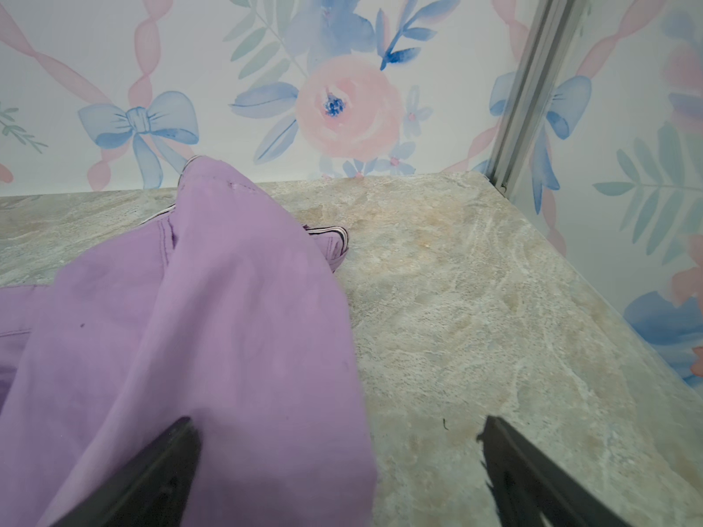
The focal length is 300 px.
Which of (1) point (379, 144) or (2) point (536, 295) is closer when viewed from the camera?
(2) point (536, 295)

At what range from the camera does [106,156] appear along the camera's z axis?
1.312 ft

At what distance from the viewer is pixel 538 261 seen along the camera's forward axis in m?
0.301

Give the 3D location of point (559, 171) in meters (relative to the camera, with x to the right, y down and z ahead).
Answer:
(0.257, -0.106, 0.372)

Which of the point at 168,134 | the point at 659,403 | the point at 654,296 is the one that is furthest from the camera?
the point at 168,134

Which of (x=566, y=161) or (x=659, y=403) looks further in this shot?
(x=566, y=161)

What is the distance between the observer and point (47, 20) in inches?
12.25

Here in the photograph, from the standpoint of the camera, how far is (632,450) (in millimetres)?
180

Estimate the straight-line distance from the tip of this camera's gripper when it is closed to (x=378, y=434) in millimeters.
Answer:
103

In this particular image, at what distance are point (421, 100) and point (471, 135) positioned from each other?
9.6 cm

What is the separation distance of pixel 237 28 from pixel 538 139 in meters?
0.399

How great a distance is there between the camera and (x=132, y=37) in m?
0.330

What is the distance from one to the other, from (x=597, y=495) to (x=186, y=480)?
206 millimetres

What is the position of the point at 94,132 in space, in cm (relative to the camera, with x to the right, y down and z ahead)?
(-33.9, -16.1, 38.1)

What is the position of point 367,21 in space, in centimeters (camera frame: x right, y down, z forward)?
(1.9, -26.9, 35.2)

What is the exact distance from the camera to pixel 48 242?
31.7 centimetres

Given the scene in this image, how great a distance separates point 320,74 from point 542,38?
271 millimetres

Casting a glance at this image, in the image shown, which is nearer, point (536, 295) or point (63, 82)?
point (536, 295)

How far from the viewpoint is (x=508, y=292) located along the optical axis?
270mm

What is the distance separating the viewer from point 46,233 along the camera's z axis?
0.329 m

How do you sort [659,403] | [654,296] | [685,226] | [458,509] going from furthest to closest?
1. [654,296]
2. [685,226]
3. [659,403]
4. [458,509]

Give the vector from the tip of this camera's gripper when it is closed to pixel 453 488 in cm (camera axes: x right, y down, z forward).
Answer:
(5.8, 6.6, 7.0)

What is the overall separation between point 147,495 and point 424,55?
45.4 cm

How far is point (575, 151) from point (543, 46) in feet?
0.418

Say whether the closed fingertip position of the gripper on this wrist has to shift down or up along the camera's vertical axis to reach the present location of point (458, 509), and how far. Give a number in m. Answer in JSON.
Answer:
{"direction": "down", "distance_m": 0.072}

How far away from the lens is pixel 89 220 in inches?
13.65

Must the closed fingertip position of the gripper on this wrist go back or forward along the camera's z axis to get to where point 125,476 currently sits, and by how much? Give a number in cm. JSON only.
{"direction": "back", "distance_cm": 3.3}
